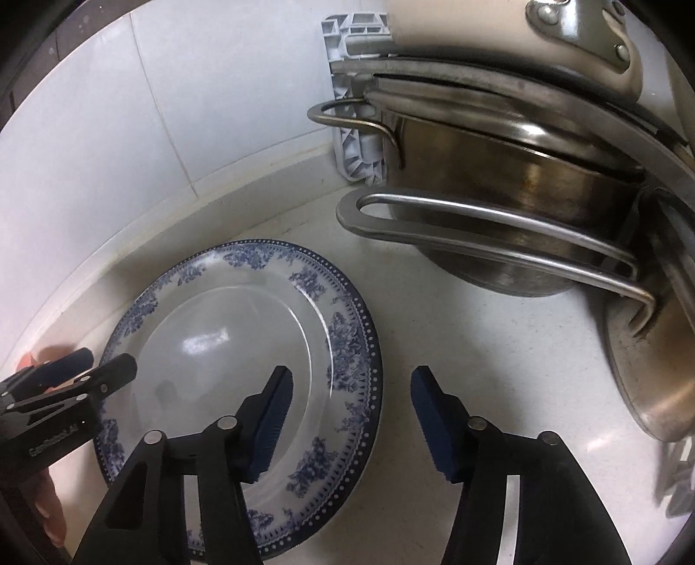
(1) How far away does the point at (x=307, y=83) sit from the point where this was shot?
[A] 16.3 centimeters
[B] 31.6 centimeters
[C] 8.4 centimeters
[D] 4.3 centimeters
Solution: A
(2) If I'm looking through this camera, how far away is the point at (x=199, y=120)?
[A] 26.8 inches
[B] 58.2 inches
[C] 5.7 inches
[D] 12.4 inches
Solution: C
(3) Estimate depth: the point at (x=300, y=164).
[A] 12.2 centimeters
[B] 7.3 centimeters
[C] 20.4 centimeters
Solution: C
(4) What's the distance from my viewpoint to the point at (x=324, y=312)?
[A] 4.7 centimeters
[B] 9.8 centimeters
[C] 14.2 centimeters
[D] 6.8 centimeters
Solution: C
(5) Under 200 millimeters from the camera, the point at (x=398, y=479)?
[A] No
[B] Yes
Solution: B
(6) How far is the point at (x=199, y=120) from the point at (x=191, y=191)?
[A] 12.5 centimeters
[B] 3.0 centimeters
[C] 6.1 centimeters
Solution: C
